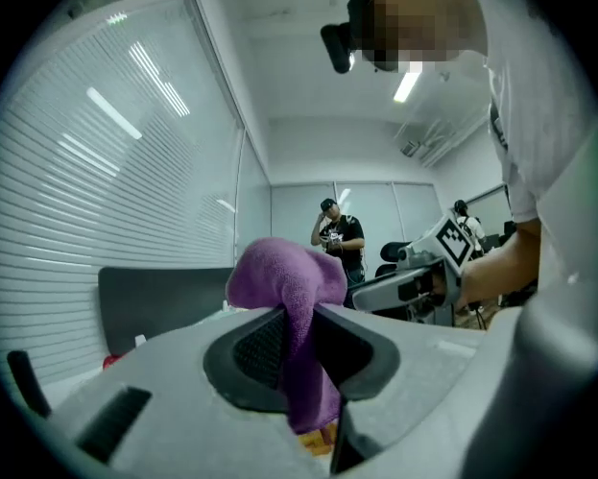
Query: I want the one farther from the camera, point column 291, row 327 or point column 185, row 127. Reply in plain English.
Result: Looks like point column 185, row 127.
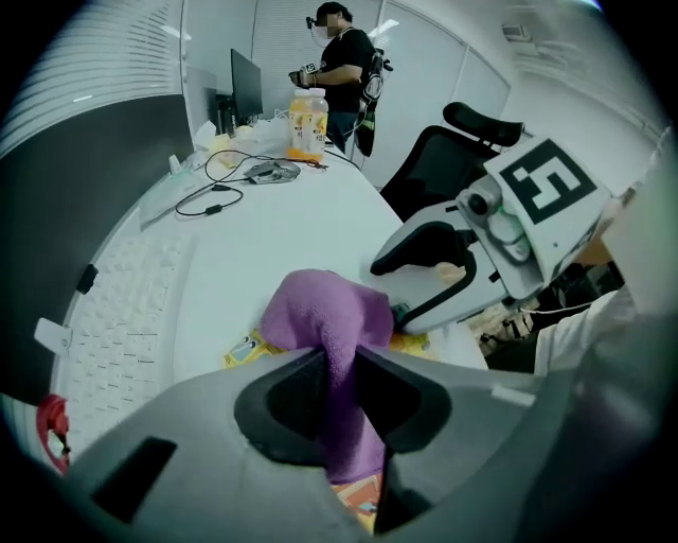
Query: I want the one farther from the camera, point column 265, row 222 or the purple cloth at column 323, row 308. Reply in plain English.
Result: Looks like point column 265, row 222.
